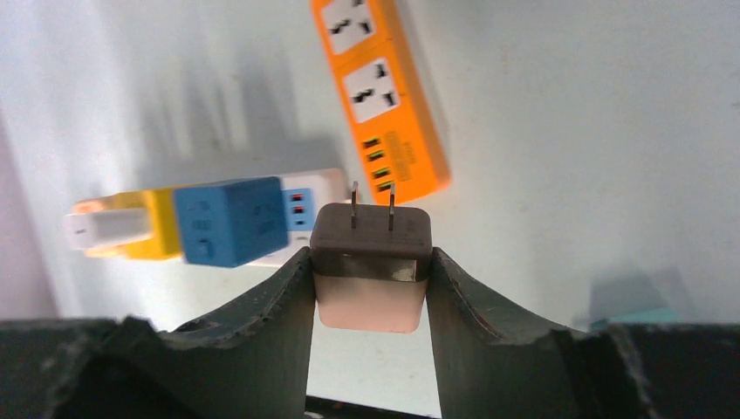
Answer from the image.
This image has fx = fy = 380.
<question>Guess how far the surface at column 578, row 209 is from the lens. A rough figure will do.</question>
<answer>9 inches</answer>
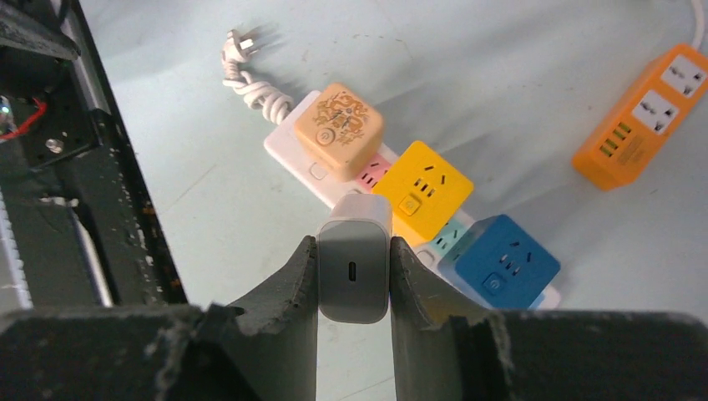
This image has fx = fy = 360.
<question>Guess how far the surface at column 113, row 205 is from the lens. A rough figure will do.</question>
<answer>14 inches</answer>
